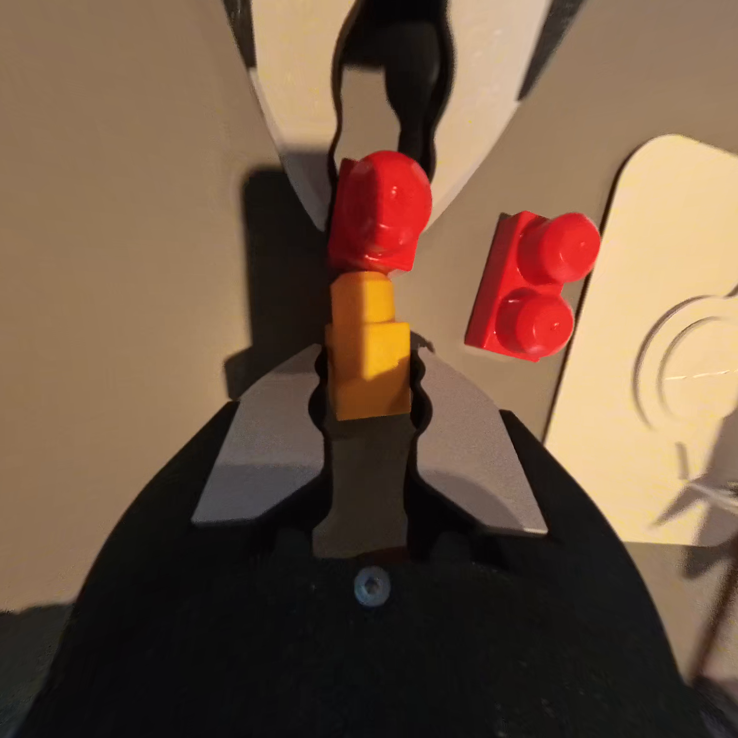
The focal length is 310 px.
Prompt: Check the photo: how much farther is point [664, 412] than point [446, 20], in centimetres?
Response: 9.9

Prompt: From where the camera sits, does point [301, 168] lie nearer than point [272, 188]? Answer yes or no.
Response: Yes

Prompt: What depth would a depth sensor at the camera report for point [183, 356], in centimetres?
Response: 14.1

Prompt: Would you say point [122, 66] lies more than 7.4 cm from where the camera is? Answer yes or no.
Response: Yes

